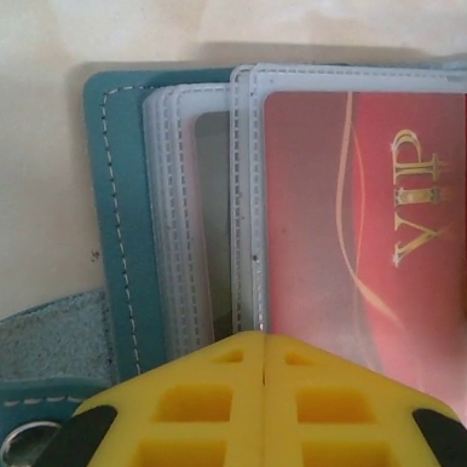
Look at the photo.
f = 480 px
Please estimate the fingertips' distance from the strap at pixel (15, 380). Answer in a sentence.

The strap at pixel (15, 380) is 1.8 inches away.

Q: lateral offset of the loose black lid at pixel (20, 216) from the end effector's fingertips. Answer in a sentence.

This image doesn't seem to have a loose black lid in it.

